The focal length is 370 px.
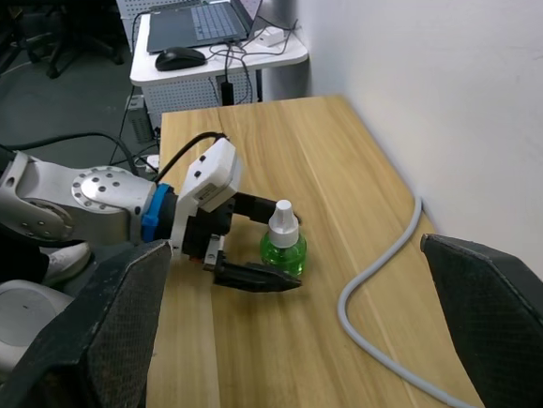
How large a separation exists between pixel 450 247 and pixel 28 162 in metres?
0.307

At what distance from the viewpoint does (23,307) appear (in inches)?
12.72

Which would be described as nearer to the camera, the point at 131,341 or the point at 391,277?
the point at 131,341

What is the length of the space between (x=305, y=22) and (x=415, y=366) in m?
0.744

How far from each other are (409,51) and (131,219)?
0.351 m

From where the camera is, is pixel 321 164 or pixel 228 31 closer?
pixel 321 164

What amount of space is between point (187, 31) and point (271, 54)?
0.771 feet

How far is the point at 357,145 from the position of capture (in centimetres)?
51.7

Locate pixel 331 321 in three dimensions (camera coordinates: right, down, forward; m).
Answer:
(0.052, 0.103, 0.318)

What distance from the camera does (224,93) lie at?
815mm

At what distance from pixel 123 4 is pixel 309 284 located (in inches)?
42.81

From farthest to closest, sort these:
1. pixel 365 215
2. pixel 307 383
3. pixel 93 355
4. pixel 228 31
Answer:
pixel 228 31 → pixel 365 215 → pixel 307 383 → pixel 93 355

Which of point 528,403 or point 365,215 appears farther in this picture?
point 365,215

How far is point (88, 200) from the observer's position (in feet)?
0.946

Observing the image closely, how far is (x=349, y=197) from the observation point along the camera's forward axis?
0.438m

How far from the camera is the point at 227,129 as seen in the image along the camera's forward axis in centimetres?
54.7

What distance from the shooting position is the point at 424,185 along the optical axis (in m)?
0.417

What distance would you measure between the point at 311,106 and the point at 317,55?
0.759 ft

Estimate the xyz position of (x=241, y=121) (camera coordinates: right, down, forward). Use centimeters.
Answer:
(-4.6, -12.6, 56.5)

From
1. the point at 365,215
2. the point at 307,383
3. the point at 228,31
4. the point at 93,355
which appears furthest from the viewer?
the point at 228,31

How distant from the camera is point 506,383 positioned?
0.070 metres

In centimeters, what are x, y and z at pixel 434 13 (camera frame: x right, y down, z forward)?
(16.0, -18.6, 35.9)

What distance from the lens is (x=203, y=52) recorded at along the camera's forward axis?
821 millimetres
